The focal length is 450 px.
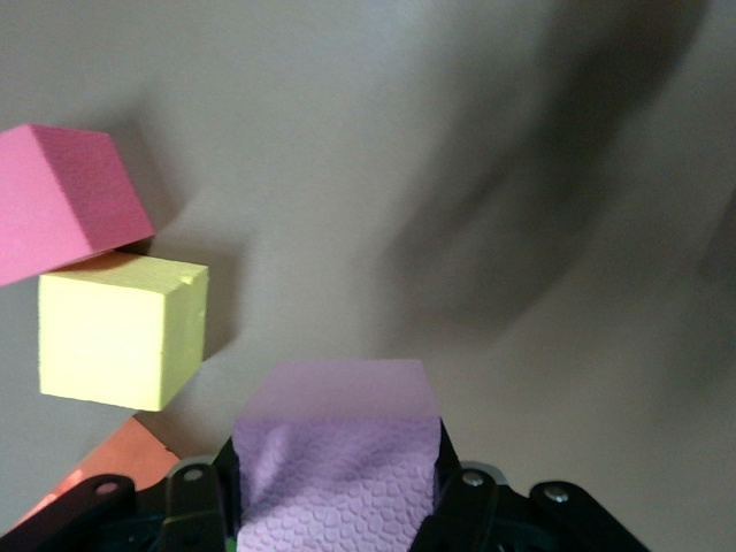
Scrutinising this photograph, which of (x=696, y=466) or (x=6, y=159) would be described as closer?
(x=6, y=159)

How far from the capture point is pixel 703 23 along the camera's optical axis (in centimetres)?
22.8

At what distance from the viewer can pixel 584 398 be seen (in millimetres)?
280

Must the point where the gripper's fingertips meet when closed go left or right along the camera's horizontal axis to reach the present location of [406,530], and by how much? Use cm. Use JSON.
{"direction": "right", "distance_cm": 2.0}

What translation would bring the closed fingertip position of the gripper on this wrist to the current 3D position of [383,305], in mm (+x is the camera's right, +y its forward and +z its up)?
(17, 102, 48)

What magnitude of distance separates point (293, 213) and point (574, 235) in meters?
0.161

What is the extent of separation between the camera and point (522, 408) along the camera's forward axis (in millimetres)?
282

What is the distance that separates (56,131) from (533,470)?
1.085ft

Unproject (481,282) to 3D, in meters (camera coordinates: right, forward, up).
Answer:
(0.065, 0.263, -0.001)

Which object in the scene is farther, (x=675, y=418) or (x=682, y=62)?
(x=675, y=418)

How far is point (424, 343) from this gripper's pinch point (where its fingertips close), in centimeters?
11.9

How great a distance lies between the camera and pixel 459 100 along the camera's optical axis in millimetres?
238

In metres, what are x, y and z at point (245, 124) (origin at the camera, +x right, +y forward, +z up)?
(-0.069, 0.243, 0.085)

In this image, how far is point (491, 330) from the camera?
0.885ft

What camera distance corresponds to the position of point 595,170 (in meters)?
0.246

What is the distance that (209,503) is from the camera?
0.097 m

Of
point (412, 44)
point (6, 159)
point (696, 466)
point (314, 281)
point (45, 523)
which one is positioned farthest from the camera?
point (696, 466)

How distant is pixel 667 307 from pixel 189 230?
0.287m

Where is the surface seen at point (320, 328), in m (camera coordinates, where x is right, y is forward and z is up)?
(-0.031, 0.271, -0.029)

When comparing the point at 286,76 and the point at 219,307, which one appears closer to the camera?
the point at 286,76

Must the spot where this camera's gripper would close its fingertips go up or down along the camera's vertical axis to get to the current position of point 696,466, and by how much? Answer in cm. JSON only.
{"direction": "down", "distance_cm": 6.0}

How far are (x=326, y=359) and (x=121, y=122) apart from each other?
17.7 centimetres

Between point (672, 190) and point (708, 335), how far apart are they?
9.4 cm

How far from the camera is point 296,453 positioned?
0.389ft

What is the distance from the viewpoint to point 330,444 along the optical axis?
0.389 ft

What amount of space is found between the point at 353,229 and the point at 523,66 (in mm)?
126

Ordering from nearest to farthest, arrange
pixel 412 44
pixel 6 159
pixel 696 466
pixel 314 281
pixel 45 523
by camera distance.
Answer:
pixel 45 523
pixel 6 159
pixel 412 44
pixel 314 281
pixel 696 466
